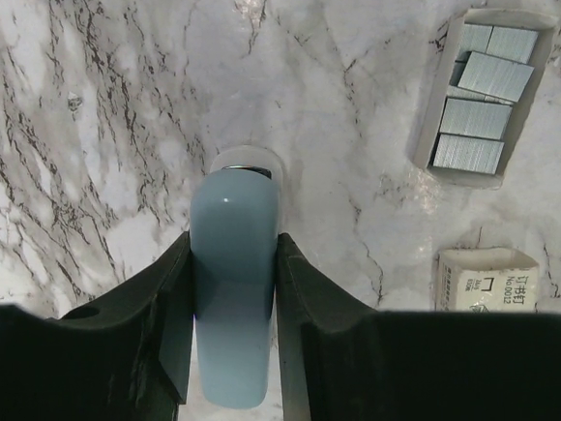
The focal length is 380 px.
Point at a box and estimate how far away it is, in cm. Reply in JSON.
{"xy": [510, 18], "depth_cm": 13.1}
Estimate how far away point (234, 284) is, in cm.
12.2
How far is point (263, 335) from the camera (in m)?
0.132
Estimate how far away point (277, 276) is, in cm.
12.8
